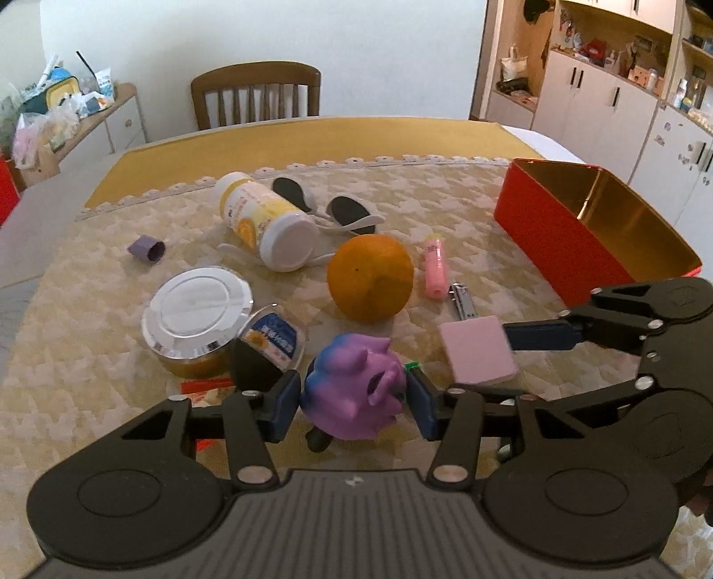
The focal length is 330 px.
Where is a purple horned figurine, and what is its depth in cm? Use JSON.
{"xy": [355, 386], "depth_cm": 12.6}
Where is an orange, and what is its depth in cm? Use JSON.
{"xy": [370, 272], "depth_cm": 18.0}
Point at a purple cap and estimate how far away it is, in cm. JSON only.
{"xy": [147, 248], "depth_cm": 23.3}
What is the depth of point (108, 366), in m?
0.177
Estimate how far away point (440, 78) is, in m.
1.052
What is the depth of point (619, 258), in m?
0.297
